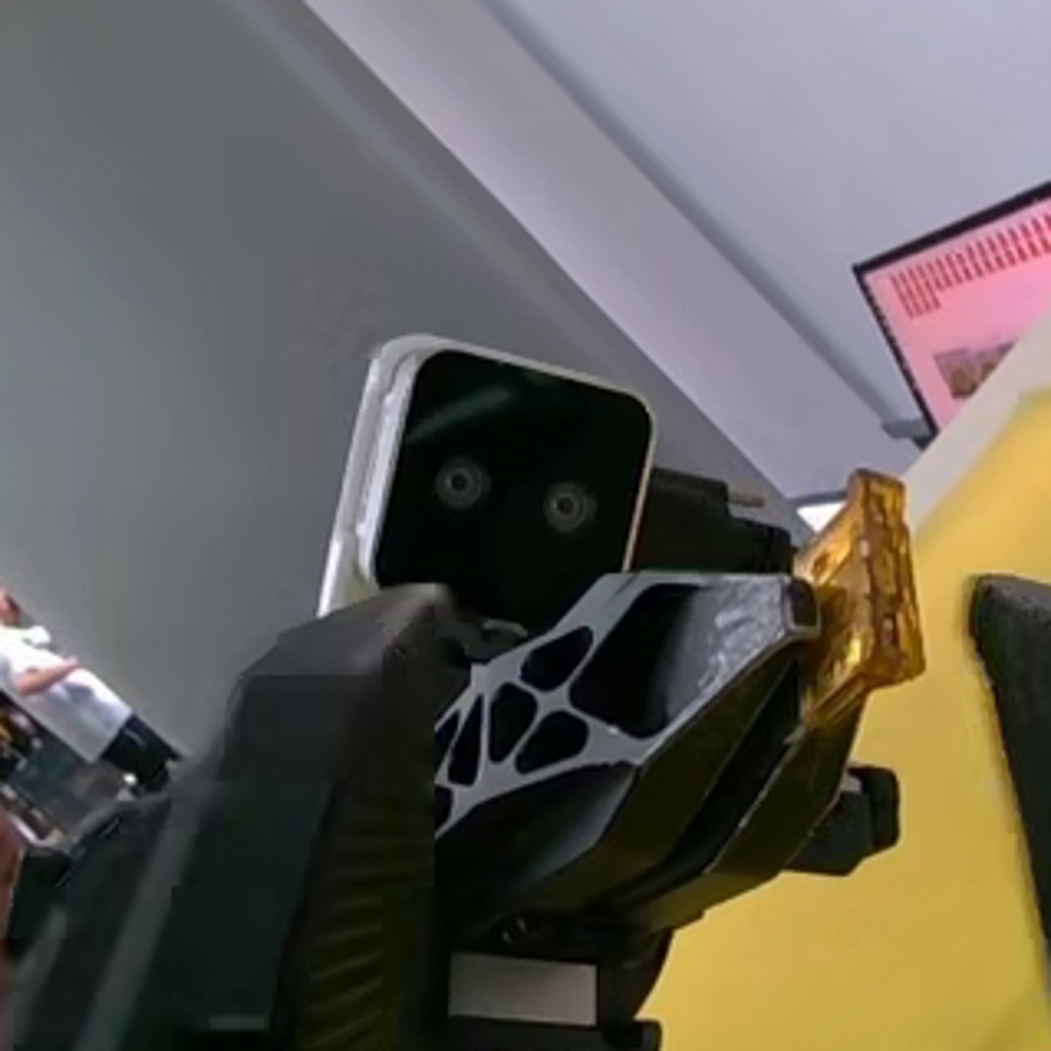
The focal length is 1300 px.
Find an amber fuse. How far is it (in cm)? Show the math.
Location: (864, 594)
Opposite edges: (854, 476), (865, 703)
Apparent size = √((865 − 854)² + (703 − 476)²) = 227 px
True size ≈ 1.9 cm
Depth = focal length × true size / apparent size = 1300 × 1.9 / 227 = 10.9 cm
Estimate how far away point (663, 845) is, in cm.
12.3
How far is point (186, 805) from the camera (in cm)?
6.9
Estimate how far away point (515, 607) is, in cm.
19.9
